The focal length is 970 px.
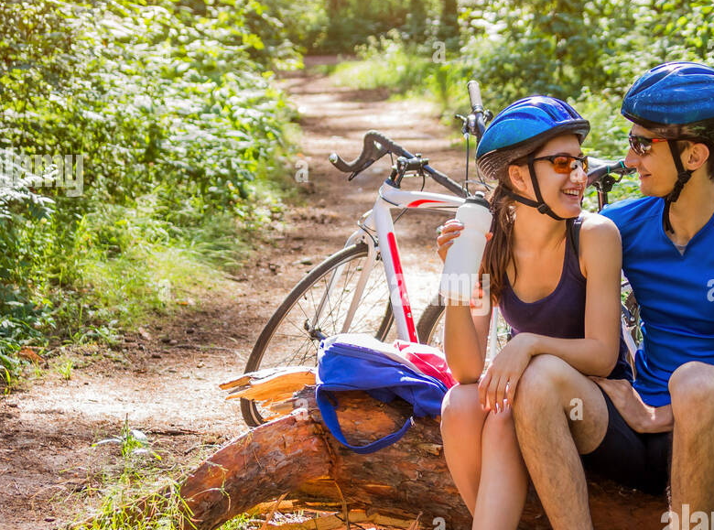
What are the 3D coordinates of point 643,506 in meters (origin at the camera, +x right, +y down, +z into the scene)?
(0.87, 0.74, 2.87)

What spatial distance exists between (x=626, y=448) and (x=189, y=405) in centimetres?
279

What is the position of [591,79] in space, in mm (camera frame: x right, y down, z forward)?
(2658, -2101, 11022)

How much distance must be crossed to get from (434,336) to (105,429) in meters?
1.63

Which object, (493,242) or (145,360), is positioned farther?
(145,360)

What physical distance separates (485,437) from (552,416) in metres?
0.24

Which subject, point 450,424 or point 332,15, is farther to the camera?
point 332,15

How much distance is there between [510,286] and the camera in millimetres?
3038

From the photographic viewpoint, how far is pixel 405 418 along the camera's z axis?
3.23 metres

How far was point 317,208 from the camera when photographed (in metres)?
9.71

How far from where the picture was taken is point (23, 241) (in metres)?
6.12

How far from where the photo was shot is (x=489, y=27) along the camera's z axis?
11.8 meters

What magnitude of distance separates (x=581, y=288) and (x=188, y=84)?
666cm

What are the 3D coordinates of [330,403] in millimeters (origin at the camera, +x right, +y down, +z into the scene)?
(-87, 464, 3264)

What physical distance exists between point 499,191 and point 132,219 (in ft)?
15.8

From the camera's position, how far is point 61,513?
12.0 ft

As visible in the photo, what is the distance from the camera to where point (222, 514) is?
3286 millimetres

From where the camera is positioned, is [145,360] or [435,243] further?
[435,243]

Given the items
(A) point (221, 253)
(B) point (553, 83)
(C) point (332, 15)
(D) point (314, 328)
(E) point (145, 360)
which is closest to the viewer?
(D) point (314, 328)

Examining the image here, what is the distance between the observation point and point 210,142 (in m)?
8.52

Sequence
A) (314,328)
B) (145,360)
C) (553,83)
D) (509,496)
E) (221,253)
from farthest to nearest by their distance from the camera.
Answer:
(553,83), (221,253), (145,360), (314,328), (509,496)

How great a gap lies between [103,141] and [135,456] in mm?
3852

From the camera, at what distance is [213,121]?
889 cm
